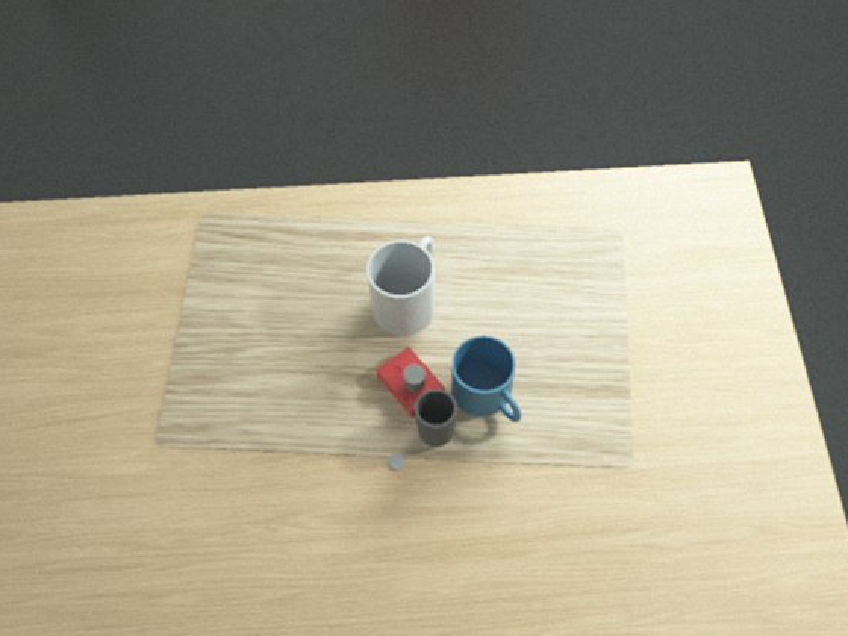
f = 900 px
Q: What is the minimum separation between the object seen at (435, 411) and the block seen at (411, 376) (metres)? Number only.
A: 0.008
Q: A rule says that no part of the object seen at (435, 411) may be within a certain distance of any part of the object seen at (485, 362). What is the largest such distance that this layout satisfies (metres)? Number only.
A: 0.018
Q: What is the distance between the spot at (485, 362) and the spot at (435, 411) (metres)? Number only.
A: 0.100
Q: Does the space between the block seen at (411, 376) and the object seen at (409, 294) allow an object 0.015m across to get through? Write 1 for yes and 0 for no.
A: 1
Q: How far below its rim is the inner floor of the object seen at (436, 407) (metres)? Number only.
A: 0.068
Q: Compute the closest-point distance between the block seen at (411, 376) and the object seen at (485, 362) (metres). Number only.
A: 0.009
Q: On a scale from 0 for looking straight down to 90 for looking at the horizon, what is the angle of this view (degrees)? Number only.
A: 28
